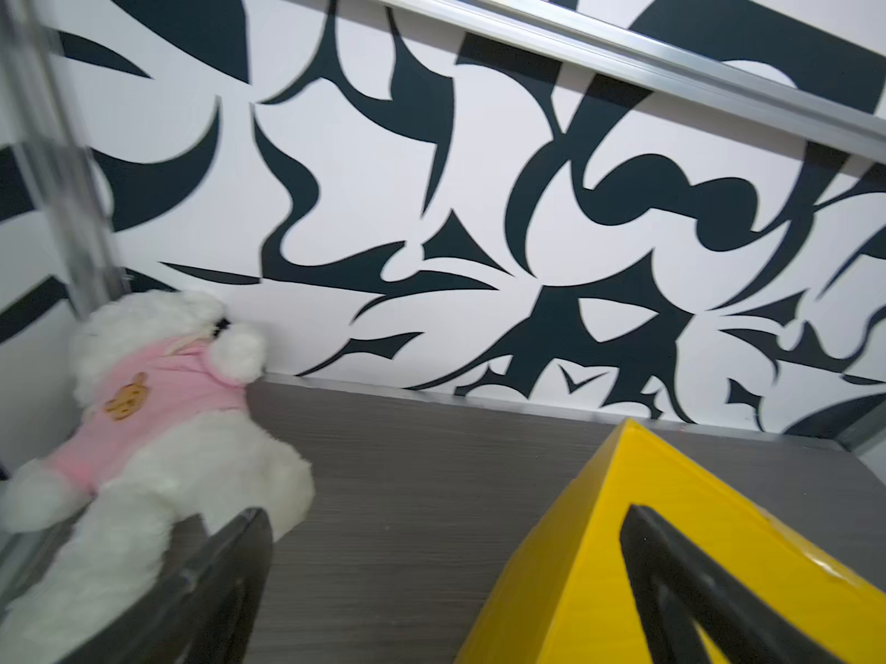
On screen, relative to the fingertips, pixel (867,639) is lower.
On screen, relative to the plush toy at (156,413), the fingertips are lower.
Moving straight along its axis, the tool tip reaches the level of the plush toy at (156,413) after 0.173 metres.
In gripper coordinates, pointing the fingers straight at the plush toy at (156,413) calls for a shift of 0.229 metres to the left and 0.111 metres down.
